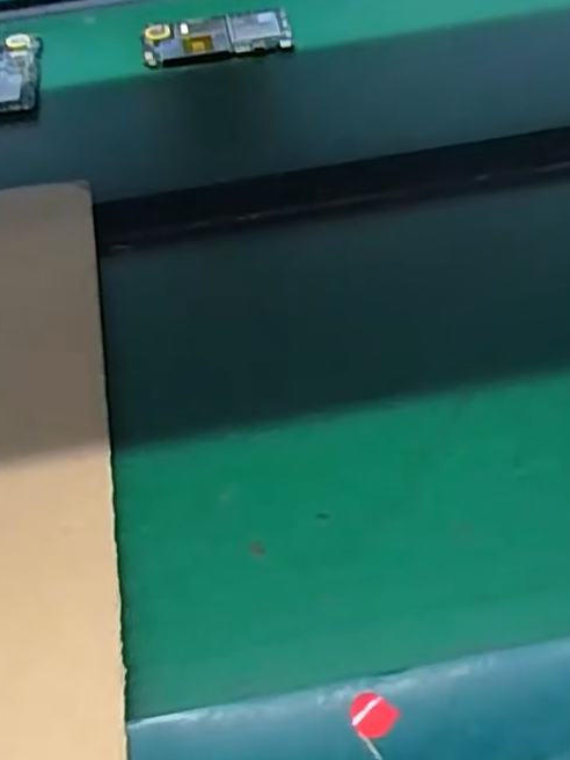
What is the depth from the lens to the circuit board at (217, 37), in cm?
66.9
